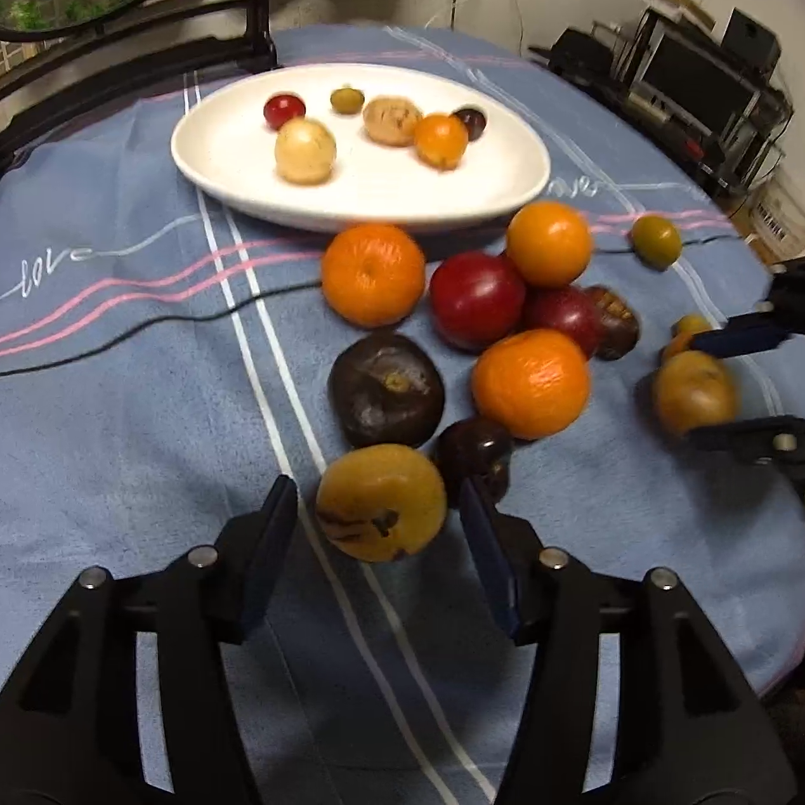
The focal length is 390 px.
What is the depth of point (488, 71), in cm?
35.0
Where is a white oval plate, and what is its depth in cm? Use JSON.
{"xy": [365, 190], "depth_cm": 21.2}
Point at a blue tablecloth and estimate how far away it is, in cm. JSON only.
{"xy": [60, 425], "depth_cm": 13.1}
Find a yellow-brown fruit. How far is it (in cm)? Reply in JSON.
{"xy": [382, 502], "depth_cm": 10.8}
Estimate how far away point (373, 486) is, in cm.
10.9
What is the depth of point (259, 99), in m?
0.247
